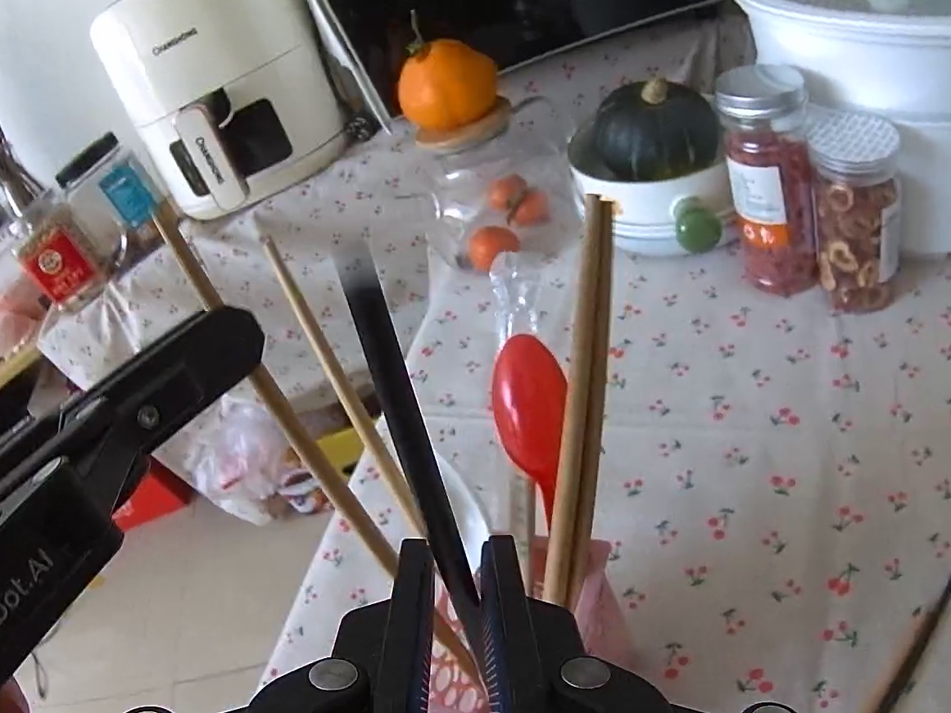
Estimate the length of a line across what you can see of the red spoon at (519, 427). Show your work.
Physical span ≈ 2.1 cm
Opposite edges: (496, 425), (561, 432)
Span in the image = √((561 − 496)² + (432 − 425)²) = 65 px
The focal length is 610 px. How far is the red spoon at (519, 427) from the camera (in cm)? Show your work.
Depth = focal length × physical span / span in the image = 610 × 2.1 / 65 = 19.7 cm
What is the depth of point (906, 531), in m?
0.236
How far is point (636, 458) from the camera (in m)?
0.339
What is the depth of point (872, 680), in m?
0.199
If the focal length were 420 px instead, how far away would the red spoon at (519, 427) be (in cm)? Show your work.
Depth = focal length × physical span / span in the image = 420 × 2.1 / 65 = 13.6 cm
